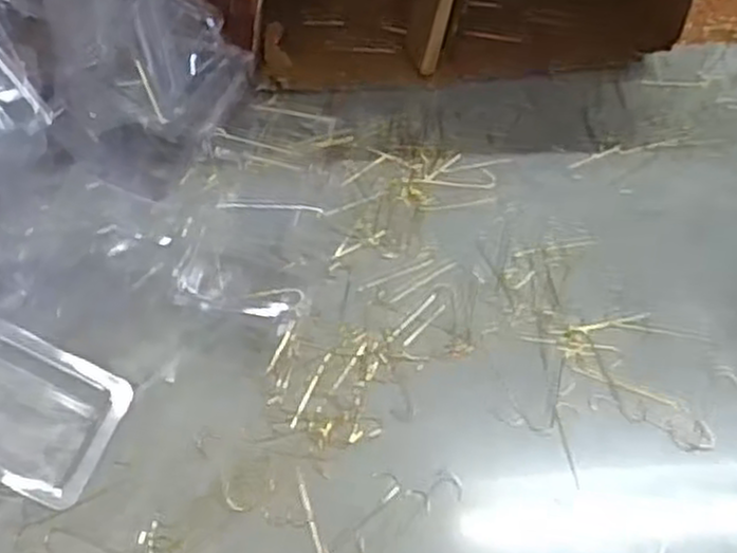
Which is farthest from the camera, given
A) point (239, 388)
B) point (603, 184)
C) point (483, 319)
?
point (603, 184)

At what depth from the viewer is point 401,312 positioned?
0.507 meters

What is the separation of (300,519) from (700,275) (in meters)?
0.318

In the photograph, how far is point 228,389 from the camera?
1.488 feet

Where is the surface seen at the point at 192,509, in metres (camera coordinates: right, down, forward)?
(-0.086, 0.113, 0.405)

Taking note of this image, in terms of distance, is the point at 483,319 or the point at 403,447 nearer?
the point at 403,447

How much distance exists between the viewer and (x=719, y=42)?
31.32 inches

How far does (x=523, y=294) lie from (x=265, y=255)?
163 millimetres

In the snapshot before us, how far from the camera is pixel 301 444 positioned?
1.435ft

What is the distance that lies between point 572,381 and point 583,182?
7.30 inches

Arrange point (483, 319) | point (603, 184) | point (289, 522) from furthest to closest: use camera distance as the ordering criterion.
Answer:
1. point (603, 184)
2. point (483, 319)
3. point (289, 522)

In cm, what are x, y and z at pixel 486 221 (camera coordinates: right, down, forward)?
(7.9, -3.8, 57.4)

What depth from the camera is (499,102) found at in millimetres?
674

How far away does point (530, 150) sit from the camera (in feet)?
2.100

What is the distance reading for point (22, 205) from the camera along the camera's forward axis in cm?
48.3

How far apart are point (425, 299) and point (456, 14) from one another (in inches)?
10.30

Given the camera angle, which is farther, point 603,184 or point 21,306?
point 603,184

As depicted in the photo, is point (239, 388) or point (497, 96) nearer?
point (239, 388)

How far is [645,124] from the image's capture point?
68.3 centimetres

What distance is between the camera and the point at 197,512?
40.5cm

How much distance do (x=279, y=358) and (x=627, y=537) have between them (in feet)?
0.645

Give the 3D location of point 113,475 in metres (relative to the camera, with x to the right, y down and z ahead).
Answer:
(-0.126, 0.099, 0.407)

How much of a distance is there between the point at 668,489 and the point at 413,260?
193 mm
